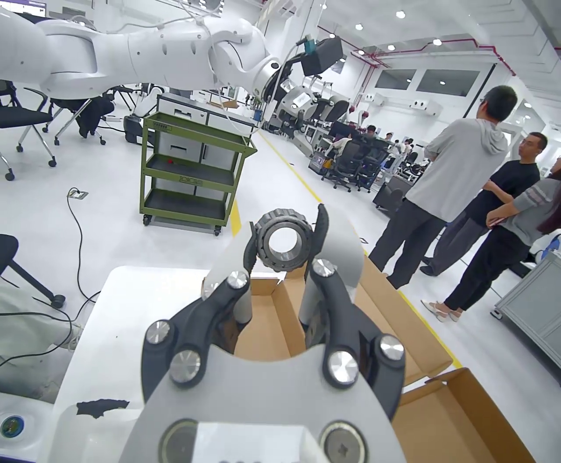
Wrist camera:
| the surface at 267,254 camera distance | 12.2 cm. |
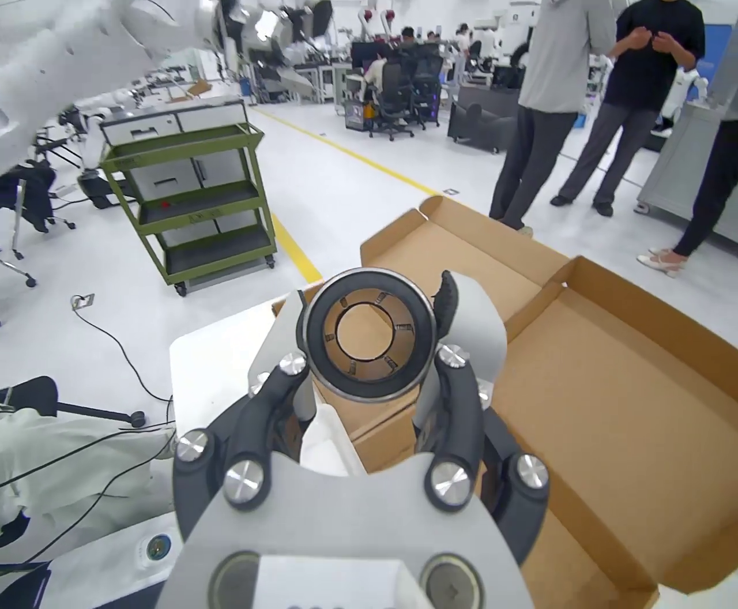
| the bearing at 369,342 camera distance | 57.1 cm. |
